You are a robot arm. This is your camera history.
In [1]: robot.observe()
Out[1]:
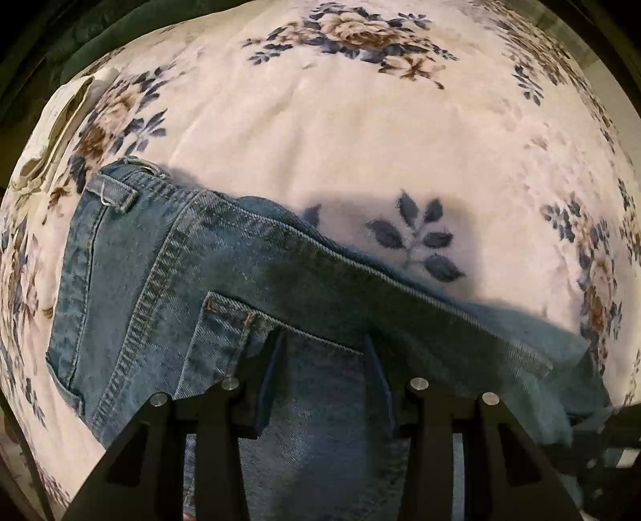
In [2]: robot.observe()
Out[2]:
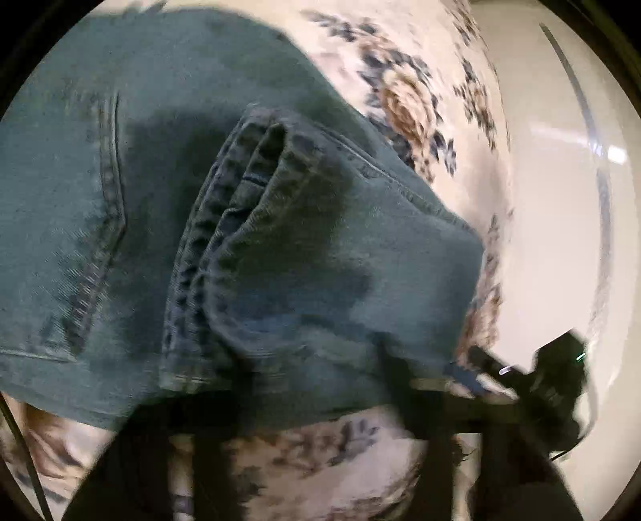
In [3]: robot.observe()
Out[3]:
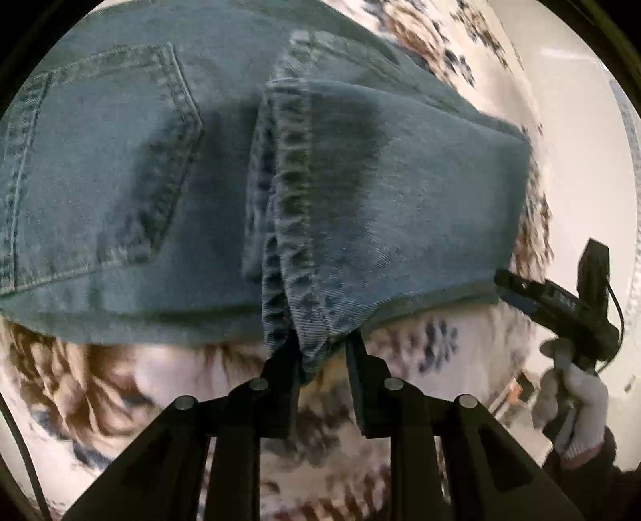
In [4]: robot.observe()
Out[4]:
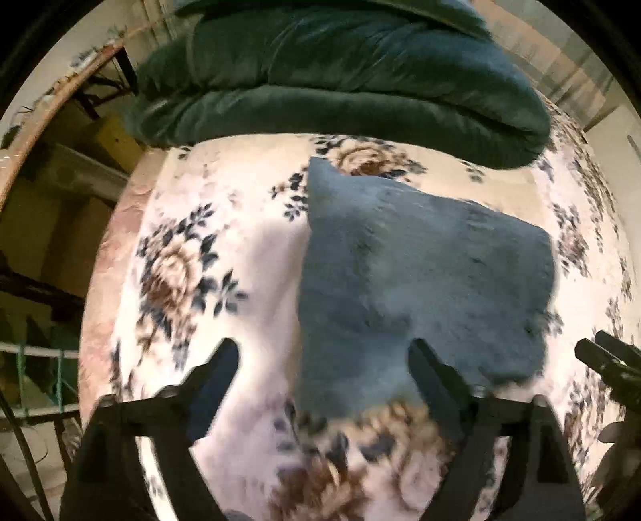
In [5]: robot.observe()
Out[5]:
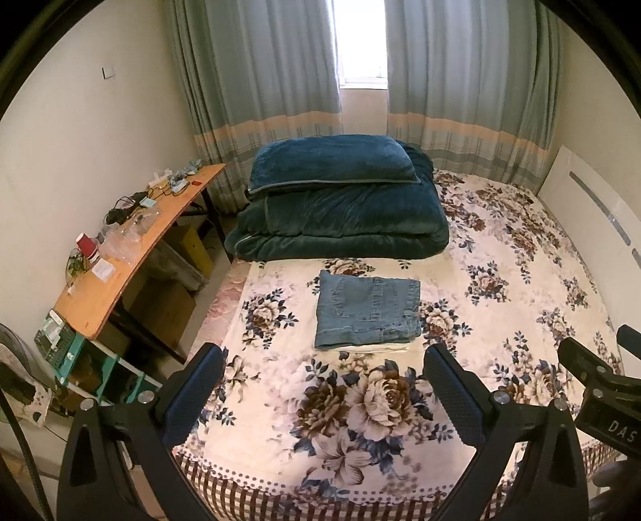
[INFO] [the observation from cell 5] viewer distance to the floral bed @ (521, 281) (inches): 31.6
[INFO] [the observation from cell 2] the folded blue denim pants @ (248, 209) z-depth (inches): 4.1
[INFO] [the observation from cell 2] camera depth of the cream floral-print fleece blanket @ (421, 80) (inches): 8.3
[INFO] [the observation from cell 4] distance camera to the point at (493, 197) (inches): 15.1
